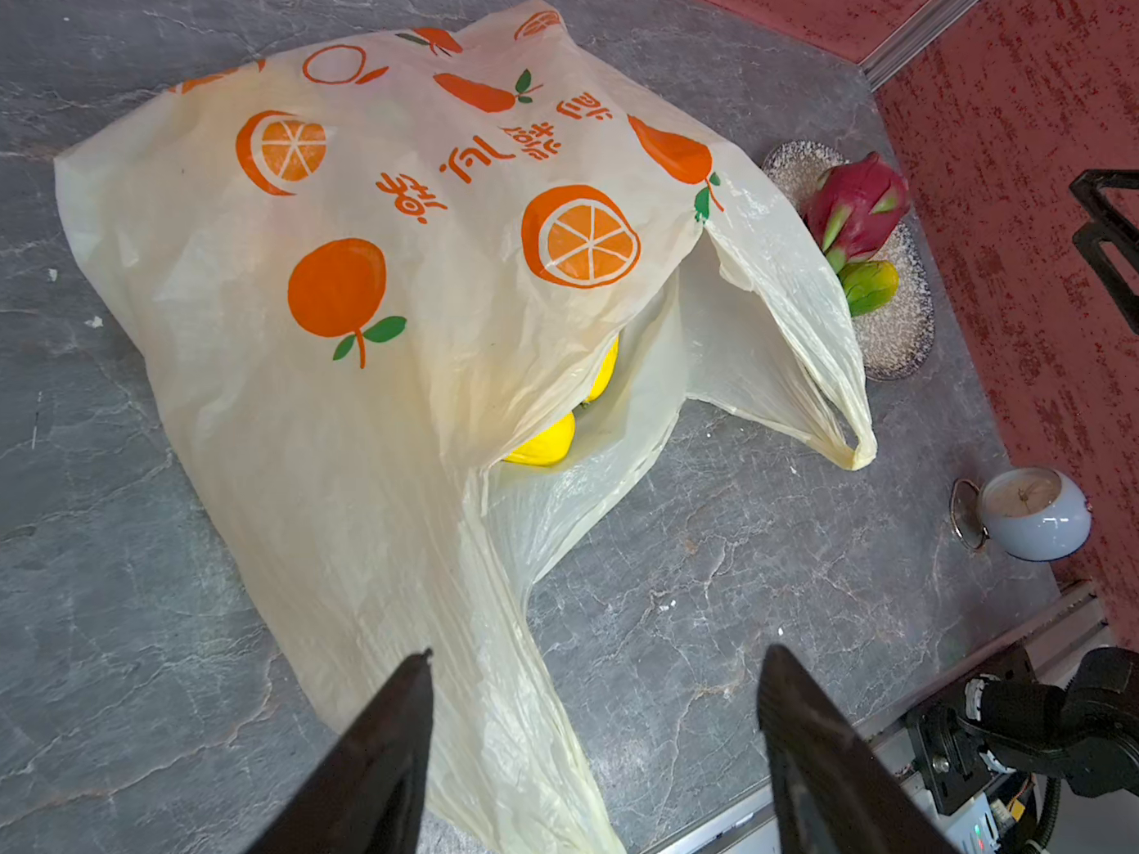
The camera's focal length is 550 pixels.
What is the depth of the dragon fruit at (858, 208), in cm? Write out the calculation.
Real size ≈ 8.7 cm
Edge pixels: (834, 168), (881, 246)
Size in the image = √((881 − 834)² + (246 − 168)²) = 91 px
Distance = focal length × real size / size in the image = 550 × 8.7 / 91 = 52.6 cm
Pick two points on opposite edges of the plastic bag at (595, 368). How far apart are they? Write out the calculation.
Real size ≈ 34.4 cm
Edge pixels: (234, 556), (819, 252)
Size in the image = √((819 − 234)² + (556 − 252)²) = 659 px
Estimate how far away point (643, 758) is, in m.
0.338
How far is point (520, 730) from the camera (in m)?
0.166
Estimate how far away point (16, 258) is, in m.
0.267
